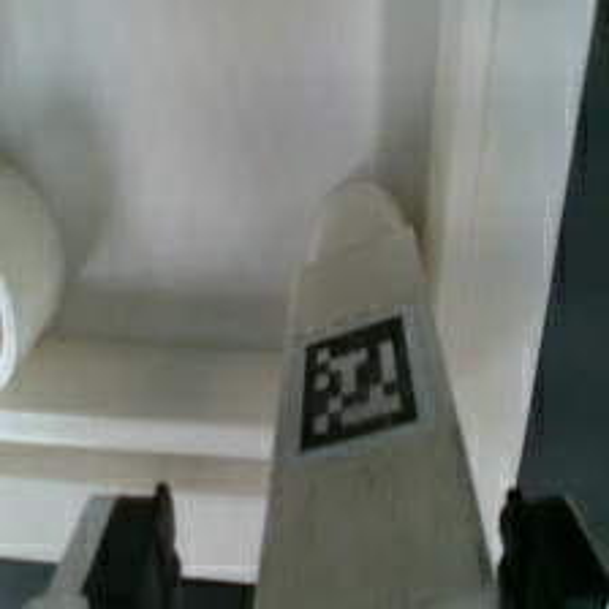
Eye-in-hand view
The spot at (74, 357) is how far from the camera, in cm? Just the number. 13.9
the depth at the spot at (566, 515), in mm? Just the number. 77
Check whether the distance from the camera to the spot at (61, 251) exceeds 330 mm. nope
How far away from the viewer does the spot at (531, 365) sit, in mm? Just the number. 114
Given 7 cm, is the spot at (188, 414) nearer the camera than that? nope
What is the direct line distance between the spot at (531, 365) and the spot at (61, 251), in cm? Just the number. 14.0
